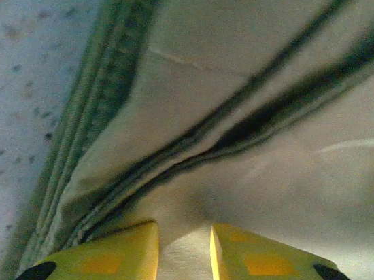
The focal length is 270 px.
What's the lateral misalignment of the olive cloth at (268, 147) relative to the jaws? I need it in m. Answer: Right by 0.029 m
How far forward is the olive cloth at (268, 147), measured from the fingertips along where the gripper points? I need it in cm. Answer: 1.4 cm
